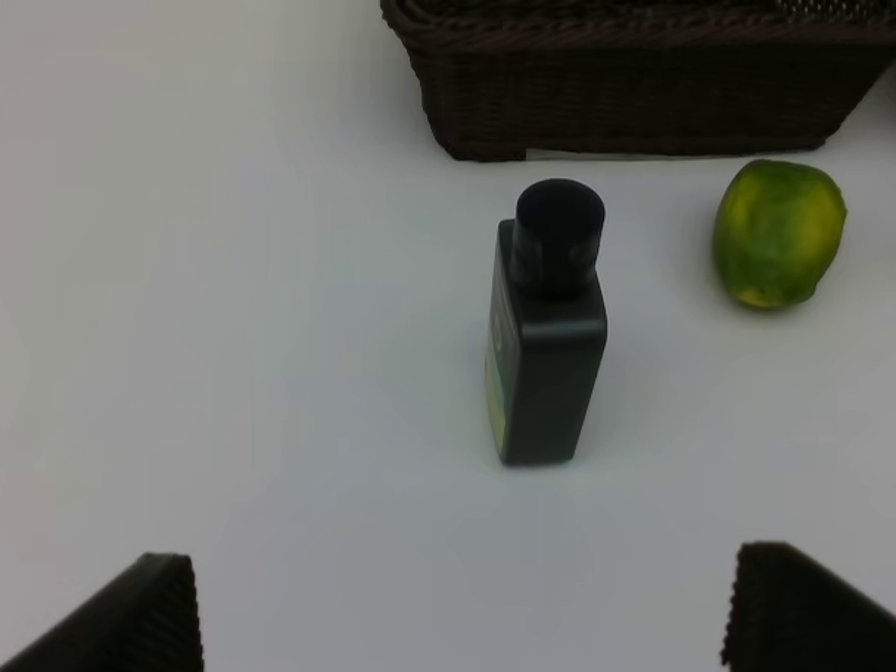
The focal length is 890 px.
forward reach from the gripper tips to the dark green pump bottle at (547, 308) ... 8.4 in
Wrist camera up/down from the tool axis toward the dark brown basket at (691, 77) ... up
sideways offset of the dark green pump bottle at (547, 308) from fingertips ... right: 1.5 in
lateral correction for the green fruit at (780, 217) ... right: 6.4 in
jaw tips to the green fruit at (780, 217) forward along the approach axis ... 12.7 in
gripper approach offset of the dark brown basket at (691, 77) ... 15.4 in
